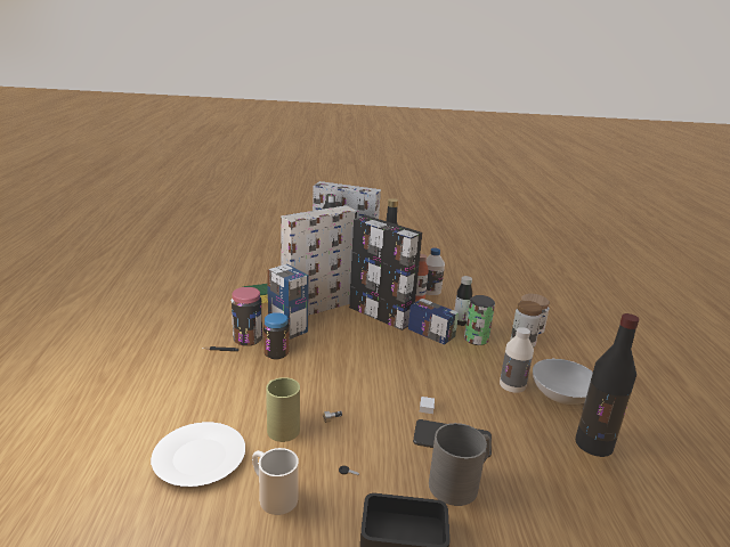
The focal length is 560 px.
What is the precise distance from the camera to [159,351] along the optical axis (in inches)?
54.70

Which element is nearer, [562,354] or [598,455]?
[598,455]

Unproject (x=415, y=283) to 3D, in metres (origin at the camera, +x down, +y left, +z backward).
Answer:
(0.026, -0.138, -1.528)

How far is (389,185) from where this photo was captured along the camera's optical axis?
2898 millimetres

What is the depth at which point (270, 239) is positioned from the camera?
2.111m

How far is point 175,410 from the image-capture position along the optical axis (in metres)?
1.189

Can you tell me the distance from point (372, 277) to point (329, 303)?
0.161 metres

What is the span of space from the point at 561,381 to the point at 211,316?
3.075 ft

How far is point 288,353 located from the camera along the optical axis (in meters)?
1.399

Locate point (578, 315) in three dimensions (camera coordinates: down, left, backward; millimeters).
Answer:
(126, -645, -1693)

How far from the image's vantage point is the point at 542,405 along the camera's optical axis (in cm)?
127.8

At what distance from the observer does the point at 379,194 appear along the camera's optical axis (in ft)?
5.548

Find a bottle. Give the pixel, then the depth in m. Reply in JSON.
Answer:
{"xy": [517, 361], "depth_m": 1.282}

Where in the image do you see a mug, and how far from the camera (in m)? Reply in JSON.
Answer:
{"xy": [283, 409], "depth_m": 1.088}

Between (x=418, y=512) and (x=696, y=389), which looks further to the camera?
(x=696, y=389)

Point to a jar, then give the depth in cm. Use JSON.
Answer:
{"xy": [276, 335], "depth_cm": 135.1}

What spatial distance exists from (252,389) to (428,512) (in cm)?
49.9

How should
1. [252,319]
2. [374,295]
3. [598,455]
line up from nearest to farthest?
[598,455], [252,319], [374,295]

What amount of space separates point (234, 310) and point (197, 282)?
1.358 feet

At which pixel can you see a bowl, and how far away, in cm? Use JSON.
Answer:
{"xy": [562, 380], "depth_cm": 135.7}

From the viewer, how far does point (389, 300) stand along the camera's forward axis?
154.4 centimetres
